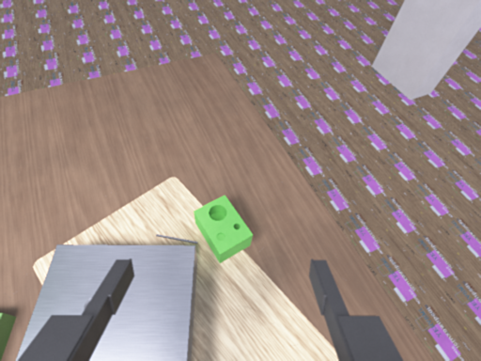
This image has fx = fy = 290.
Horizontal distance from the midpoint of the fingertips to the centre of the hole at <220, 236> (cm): 9.5 centimetres
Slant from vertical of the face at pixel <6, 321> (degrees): 0 degrees
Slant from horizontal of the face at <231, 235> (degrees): 0 degrees
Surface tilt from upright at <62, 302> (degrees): 90 degrees
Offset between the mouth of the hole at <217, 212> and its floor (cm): 2.2 centimetres
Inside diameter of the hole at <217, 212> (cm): 2.4 centimetres
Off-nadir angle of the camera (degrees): 35 degrees
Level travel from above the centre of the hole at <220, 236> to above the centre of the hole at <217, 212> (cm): 3.3 centimetres
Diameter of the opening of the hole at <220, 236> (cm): 1.0 centimetres
